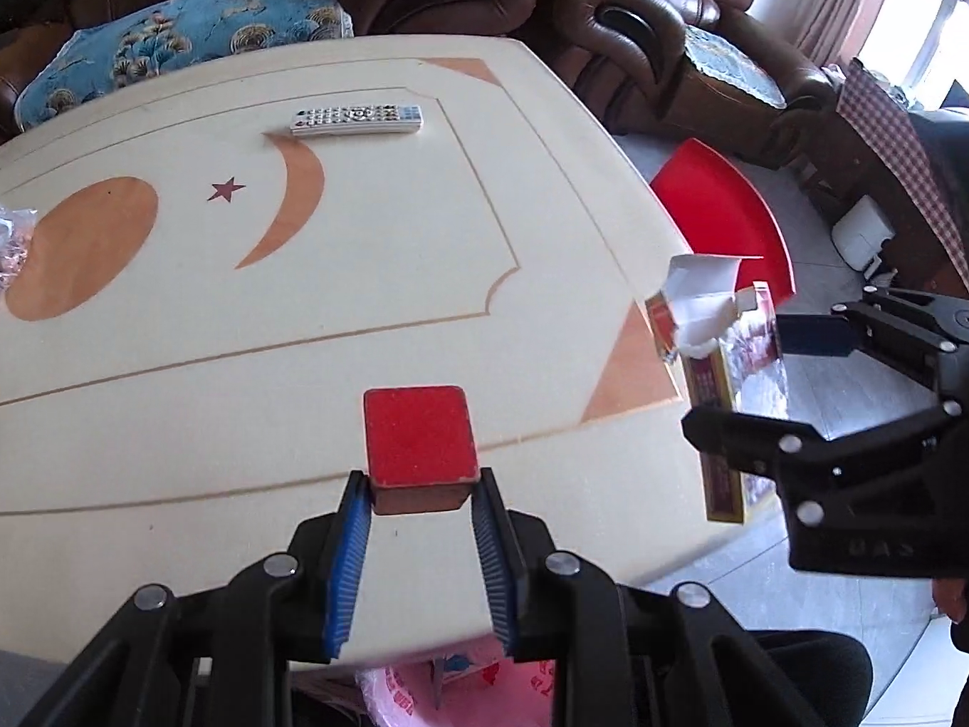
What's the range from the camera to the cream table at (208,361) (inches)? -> 11.6 inches
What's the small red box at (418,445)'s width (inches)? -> 1.1 inches
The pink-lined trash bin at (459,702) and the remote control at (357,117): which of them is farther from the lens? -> the pink-lined trash bin
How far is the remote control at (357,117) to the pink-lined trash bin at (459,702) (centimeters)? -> 76.9 centimeters
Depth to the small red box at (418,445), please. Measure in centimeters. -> 11.5 centimeters
